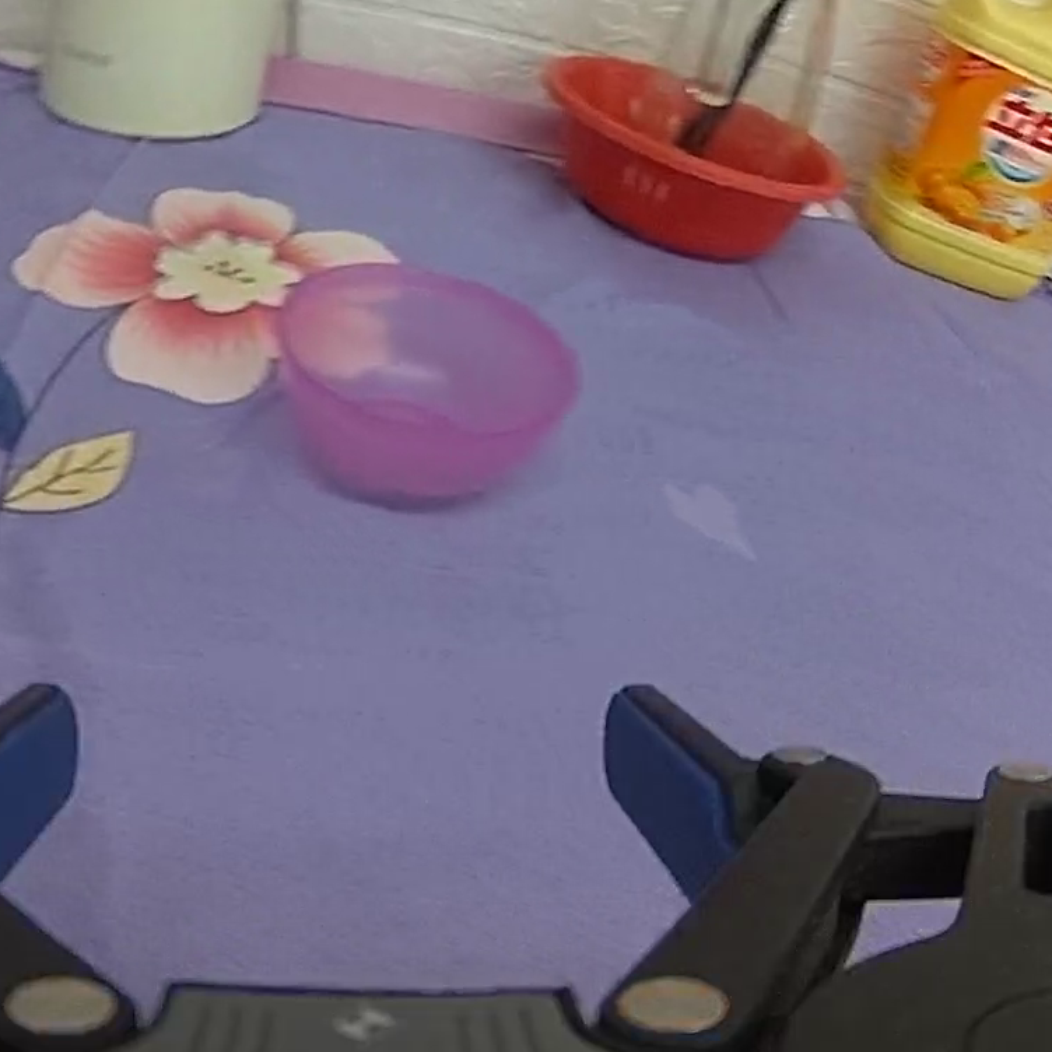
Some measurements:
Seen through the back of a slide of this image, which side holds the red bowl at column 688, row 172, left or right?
Left
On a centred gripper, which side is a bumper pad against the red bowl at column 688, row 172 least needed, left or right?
Left
